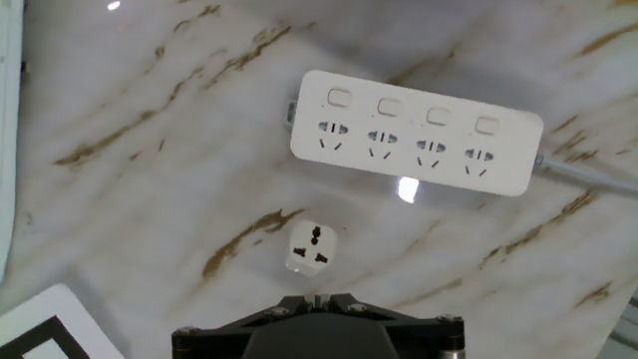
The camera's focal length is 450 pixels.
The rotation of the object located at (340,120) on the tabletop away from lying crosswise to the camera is 11°.
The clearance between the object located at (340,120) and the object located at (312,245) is 5.1 cm.
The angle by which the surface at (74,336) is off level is 3°.
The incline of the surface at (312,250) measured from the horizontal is 30°.
